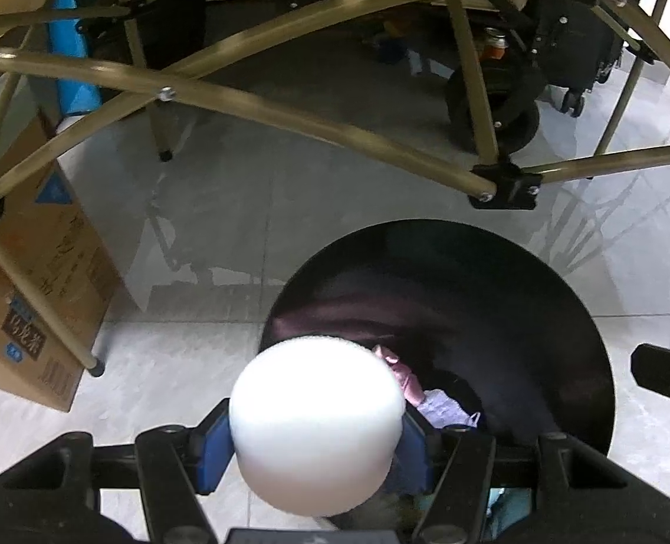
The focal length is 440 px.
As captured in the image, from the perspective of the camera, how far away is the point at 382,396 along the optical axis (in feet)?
0.421

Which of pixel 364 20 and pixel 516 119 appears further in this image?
pixel 364 20

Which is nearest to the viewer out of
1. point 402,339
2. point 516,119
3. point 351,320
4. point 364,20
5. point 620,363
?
point 351,320

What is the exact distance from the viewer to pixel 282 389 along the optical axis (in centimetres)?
12.5

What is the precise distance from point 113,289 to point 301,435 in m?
0.557

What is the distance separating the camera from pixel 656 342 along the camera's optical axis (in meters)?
0.557

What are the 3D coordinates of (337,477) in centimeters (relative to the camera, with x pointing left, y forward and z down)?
(-0.1, 11.9, 6.0)

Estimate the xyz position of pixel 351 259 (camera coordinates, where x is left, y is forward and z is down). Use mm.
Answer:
(-12, 305, -9)

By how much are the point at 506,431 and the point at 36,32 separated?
1.970 ft

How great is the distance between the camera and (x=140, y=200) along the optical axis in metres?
0.696

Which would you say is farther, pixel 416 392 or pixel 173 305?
pixel 173 305

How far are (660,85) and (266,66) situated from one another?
1369 millimetres

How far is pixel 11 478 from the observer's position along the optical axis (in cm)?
6.1

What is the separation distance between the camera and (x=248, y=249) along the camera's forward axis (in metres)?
0.637

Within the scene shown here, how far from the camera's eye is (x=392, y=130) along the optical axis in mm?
817

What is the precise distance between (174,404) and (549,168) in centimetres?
46.6

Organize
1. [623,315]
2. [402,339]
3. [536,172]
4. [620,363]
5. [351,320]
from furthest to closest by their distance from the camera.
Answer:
[623,315], [620,363], [402,339], [351,320], [536,172]

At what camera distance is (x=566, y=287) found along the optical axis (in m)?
0.267

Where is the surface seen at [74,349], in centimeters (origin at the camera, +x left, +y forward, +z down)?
(30.6, 44.7, 8.7)

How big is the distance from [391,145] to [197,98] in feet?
0.356

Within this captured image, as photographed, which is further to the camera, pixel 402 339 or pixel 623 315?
pixel 623 315

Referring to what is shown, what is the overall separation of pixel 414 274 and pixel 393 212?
359 mm

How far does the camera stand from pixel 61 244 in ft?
1.446
